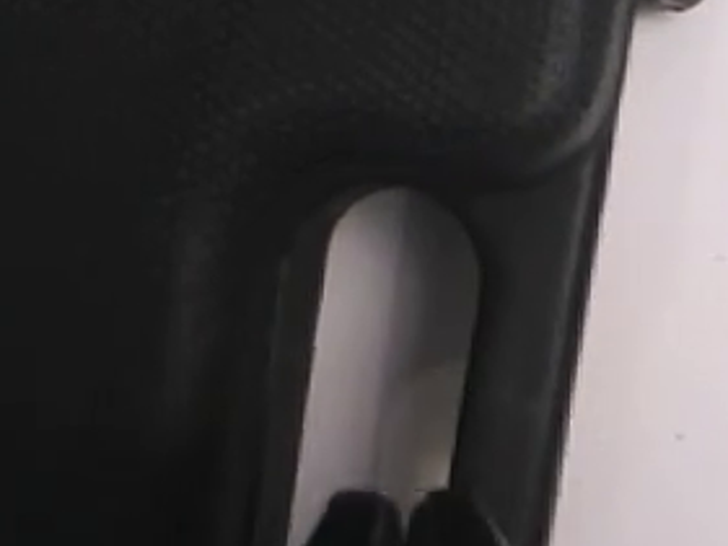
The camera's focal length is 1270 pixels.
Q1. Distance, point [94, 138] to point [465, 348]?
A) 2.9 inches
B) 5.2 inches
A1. A)

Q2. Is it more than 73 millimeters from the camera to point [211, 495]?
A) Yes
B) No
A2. A)

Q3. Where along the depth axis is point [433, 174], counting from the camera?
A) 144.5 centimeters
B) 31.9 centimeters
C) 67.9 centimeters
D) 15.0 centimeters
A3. D)

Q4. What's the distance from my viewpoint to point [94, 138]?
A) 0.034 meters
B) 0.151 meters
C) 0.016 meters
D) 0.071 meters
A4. B)

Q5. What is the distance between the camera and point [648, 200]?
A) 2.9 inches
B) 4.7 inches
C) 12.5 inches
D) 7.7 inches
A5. D)

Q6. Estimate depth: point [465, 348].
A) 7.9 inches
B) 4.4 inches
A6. A)

